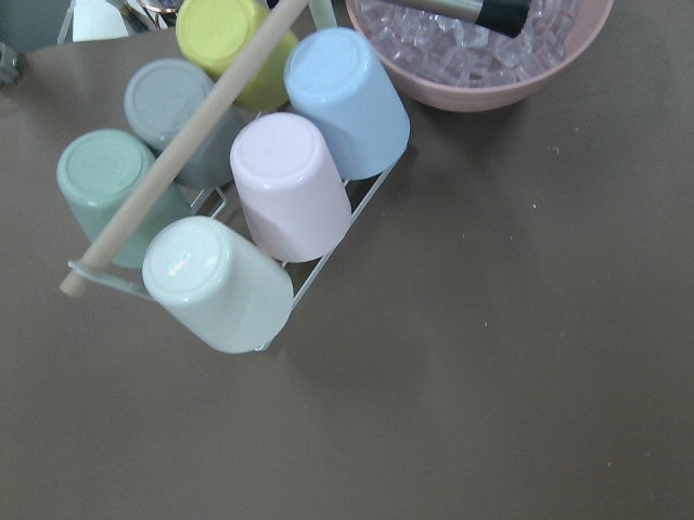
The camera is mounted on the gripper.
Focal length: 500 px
From the viewpoint of this photo, the spot at <511, 443> is 395 millimeters away.
Of the spot at <565, 196> and the spot at <227, 274>, the camera is farther from the spot at <565, 196>.
The spot at <565, 196> and the spot at <685, 408> are 190 millimeters apart.
Looking through the camera, the spot at <471, 179> is about 442 millimeters away.
Relative to the camera, the spot at <127, 307> is deeper than the spot at <685, 408> by 71 millimeters.
The spot at <294, 251> lies at roughly 343 millimeters from the camera.
